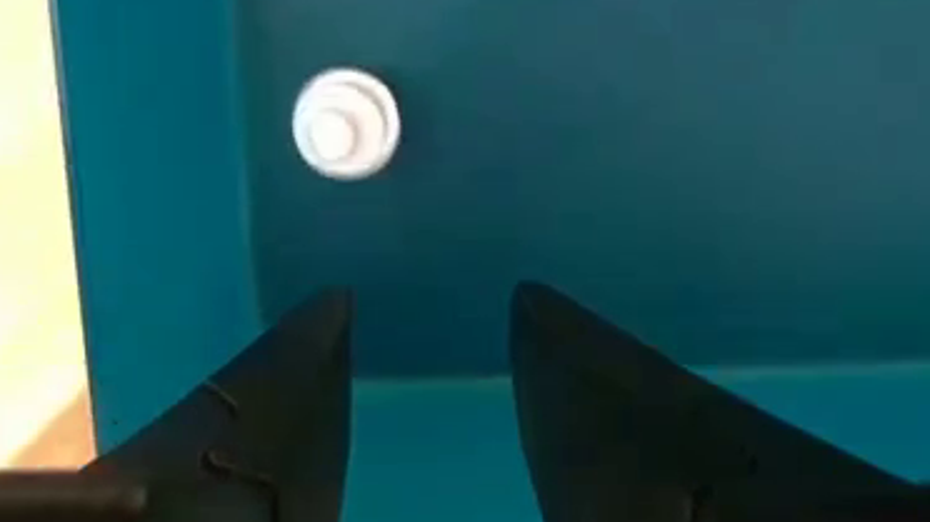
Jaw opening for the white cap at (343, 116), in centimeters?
I'd estimate 1.7 cm.
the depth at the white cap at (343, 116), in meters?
I'd say 0.129 m.
